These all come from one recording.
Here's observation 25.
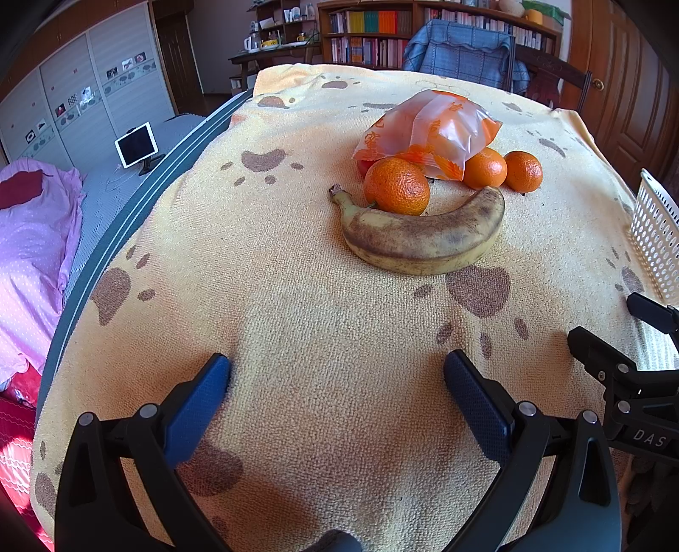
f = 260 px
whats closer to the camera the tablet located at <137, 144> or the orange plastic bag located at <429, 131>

The orange plastic bag

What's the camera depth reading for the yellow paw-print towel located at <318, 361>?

Approx. 11 cm

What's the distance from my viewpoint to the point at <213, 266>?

Approx. 14 cm

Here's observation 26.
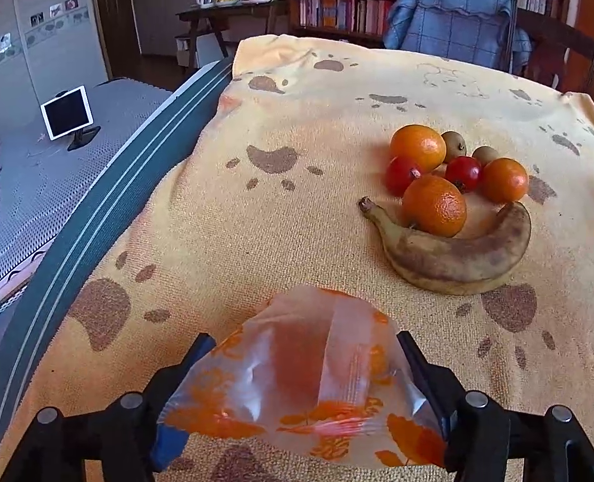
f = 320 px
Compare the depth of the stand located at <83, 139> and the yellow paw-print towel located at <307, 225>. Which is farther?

The stand

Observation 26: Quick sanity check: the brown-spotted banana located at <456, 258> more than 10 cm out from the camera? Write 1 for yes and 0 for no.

1

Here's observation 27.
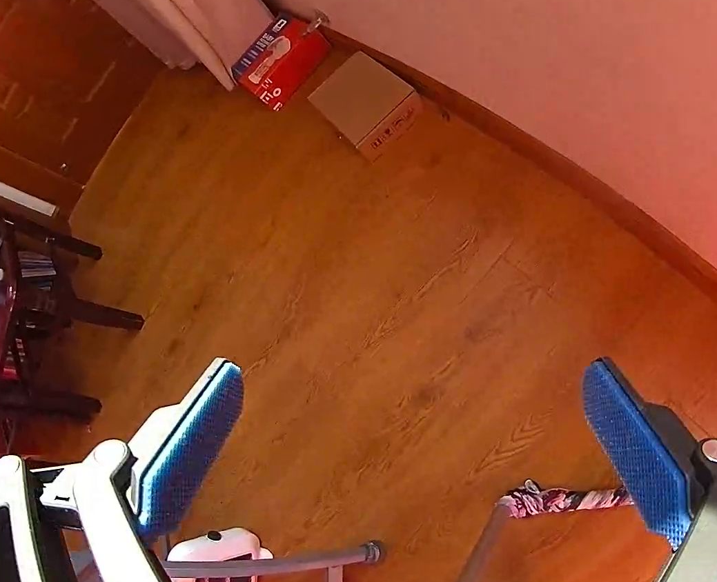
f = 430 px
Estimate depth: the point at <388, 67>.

Approx. 80 cm

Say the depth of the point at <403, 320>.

Approx. 76 cm

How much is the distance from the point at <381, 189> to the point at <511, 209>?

Approx. 26 cm

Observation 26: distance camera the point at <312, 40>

Approx. 44 cm

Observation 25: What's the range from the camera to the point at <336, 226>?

Approx. 16 cm

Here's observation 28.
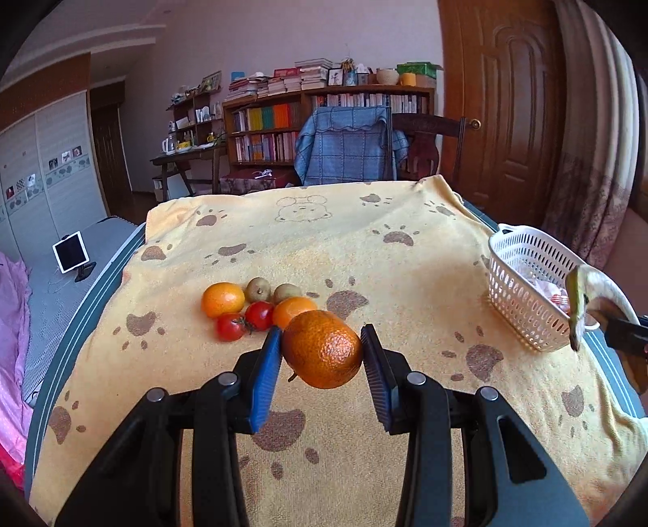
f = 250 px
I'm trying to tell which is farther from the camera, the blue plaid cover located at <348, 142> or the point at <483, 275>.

The blue plaid cover located at <348, 142>

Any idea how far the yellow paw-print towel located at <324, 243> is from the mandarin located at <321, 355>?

Approx. 25 cm

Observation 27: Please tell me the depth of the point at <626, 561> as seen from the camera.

Approx. 54 cm

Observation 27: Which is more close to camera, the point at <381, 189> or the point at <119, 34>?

The point at <381, 189>

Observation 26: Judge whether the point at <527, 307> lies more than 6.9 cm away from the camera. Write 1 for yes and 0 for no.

1

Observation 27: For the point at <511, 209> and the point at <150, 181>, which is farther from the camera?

The point at <150, 181>

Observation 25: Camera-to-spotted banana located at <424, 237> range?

Approx. 12 cm

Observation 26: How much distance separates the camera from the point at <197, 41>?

Approx. 246 cm

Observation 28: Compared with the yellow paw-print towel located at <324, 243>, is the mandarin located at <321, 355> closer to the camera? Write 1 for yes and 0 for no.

1

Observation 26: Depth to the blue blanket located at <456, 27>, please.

Approx. 97 cm

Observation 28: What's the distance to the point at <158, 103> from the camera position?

Approx. 236 cm

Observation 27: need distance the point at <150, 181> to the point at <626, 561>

Approx. 151 cm

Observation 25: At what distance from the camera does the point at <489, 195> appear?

Approx. 14 cm

